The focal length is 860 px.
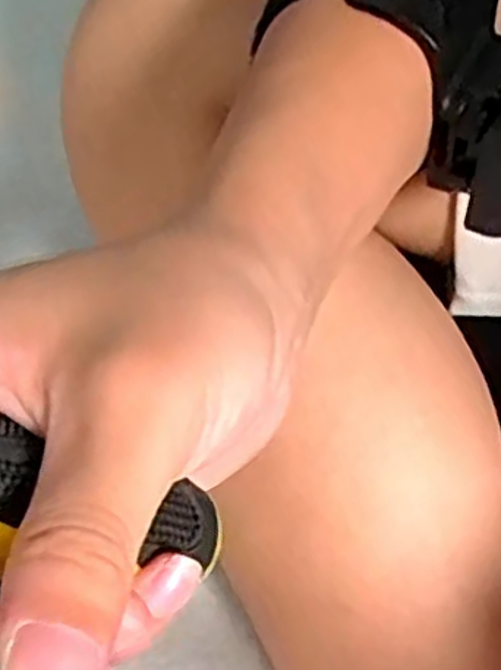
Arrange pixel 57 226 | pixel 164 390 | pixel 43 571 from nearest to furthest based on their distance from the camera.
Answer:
pixel 43 571, pixel 164 390, pixel 57 226

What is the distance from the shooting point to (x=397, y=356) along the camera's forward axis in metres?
0.29

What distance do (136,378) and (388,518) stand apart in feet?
0.52

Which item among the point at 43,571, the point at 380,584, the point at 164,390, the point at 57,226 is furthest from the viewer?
the point at 57,226

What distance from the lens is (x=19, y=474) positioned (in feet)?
0.48

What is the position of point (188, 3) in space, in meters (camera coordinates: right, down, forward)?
(-0.023, -0.119, 0.317)

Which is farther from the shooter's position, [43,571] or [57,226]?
[57,226]

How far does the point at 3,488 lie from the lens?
14.3cm

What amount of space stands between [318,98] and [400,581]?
0.497 ft

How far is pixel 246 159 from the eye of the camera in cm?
20.3

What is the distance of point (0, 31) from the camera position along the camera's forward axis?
1.589ft

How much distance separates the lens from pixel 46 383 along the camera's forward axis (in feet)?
0.49

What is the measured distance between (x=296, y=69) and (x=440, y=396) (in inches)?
4.90

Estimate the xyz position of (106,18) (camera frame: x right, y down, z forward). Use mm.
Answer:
(-54, -117, 320)

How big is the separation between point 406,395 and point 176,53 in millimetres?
146

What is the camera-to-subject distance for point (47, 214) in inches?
16.49

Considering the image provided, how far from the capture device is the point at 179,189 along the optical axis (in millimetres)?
315

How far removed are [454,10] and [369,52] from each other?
3.2 centimetres

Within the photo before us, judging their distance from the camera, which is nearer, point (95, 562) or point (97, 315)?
point (95, 562)

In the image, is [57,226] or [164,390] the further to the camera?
[57,226]

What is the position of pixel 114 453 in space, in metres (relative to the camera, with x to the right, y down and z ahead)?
(-0.022, 0.020, 0.139)

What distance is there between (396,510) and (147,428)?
0.515 ft

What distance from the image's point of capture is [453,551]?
28.2 cm
